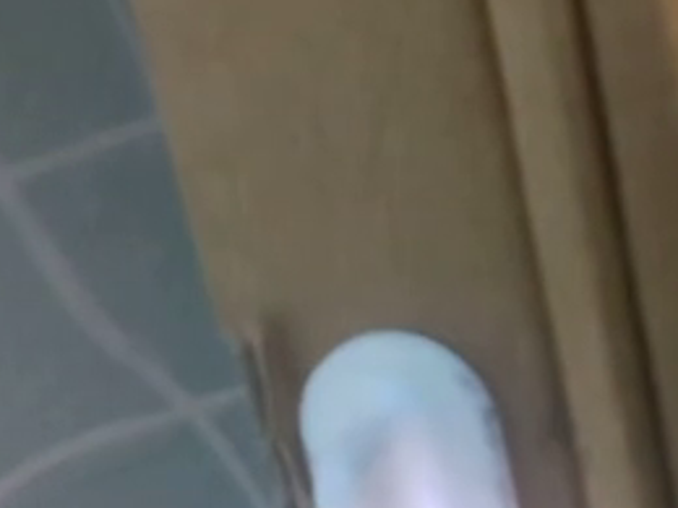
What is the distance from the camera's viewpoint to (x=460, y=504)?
0.384 ft

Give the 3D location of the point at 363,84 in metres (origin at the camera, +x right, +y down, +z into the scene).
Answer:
(0.002, -0.012, 0.113)

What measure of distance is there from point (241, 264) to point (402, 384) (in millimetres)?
16

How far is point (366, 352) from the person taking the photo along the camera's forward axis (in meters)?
0.117

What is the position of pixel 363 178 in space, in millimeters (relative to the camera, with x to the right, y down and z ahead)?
(2, -6, 115)

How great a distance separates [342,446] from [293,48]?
30mm

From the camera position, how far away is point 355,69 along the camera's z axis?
113mm

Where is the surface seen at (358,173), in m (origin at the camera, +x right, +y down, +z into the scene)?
(0.001, -0.006, 0.115)

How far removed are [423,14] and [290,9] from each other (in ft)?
0.033

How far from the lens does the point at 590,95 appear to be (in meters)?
0.107

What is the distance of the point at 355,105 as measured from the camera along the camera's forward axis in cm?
11.4

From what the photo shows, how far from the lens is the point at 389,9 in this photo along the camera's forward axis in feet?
0.363

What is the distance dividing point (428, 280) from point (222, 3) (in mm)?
25

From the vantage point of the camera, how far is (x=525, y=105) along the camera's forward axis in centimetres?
10.8

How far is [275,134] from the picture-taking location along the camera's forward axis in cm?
11.7

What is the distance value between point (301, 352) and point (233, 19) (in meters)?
0.026

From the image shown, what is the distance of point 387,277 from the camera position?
0.116m
